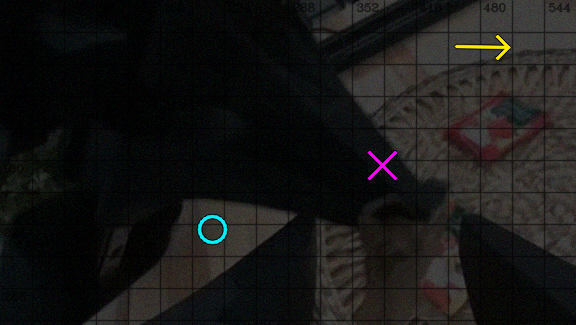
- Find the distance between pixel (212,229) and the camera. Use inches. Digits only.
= 19.2
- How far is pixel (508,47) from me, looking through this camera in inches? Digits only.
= 18.6
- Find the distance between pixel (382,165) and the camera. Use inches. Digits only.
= 4.5
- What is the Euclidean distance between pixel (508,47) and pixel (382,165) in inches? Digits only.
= 17.1
